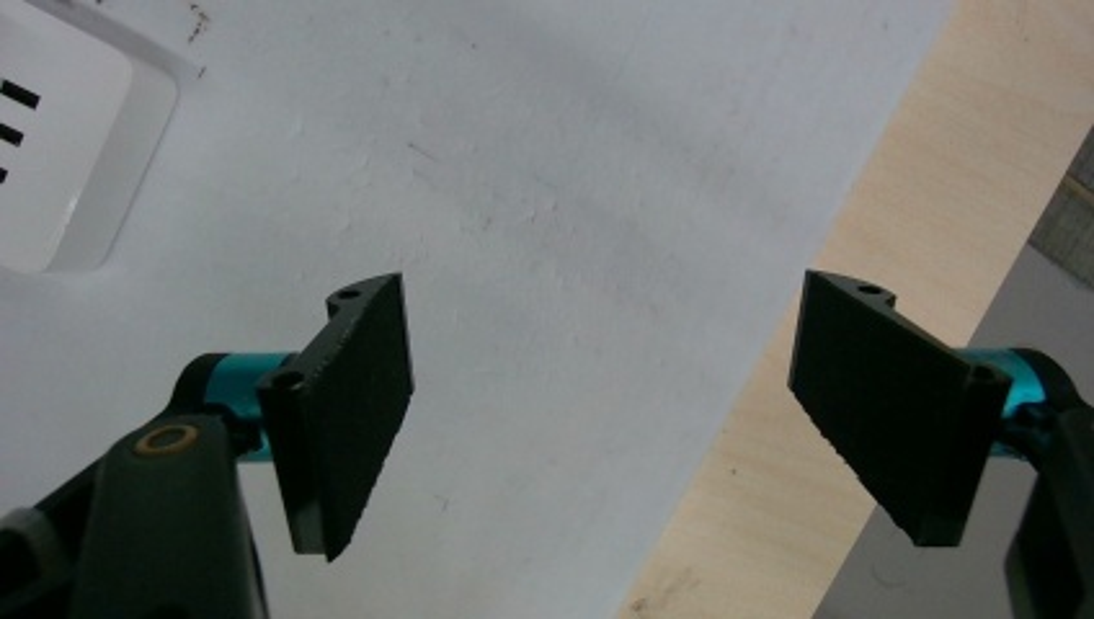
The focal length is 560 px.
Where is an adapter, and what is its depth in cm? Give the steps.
Position in the image: (86, 96)
Edges: (89, 34), (89, 266)
Size in the image = 266 - 34 = 232 px
True size ≈ 8.3 cm
Distance from the camera = focal length · true size / size in the image = 560 · 8.3 / 232 = 20.0 cm
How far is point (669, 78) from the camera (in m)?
0.24
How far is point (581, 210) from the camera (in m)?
0.25
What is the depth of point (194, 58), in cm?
21.8
